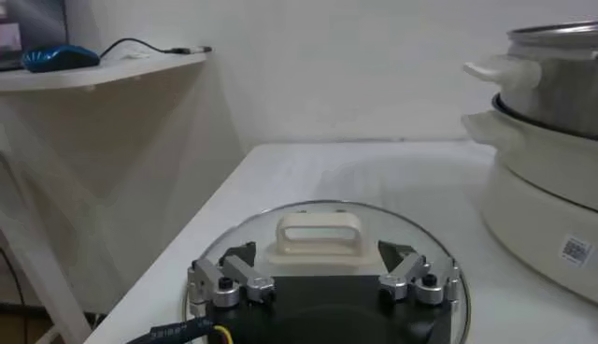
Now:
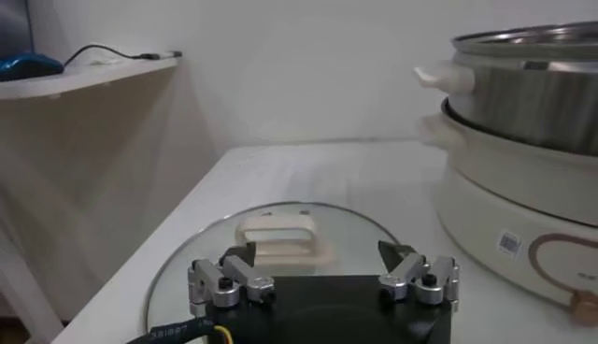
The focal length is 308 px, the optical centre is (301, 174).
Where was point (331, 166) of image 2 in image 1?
[361, 165]
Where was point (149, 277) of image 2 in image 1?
[183, 271]
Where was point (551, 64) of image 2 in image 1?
out of view
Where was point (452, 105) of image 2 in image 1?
[506, 101]
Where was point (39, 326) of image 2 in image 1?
[63, 317]
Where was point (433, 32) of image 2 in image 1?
[471, 28]
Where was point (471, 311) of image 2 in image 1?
[529, 322]
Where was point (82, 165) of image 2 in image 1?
[109, 159]
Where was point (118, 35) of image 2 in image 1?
[149, 30]
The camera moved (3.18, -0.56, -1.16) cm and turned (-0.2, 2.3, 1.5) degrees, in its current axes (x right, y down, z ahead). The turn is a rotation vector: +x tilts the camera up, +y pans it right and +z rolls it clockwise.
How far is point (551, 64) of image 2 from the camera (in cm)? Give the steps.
Same point in image 1: out of view, so can't triangulate
Estimated depth ≈ 21.2 cm
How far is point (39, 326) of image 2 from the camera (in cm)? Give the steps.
Same point in image 1: (63, 317)
Lens distortion: small
Corrected for the turn = (63, 317) rotated by (0.2, -2.3, -1.5) degrees = (47, 327)
Disparity in x = 47 - 39 = 8 px, too small to triangulate
Estimated depth ≈ 85.4 cm
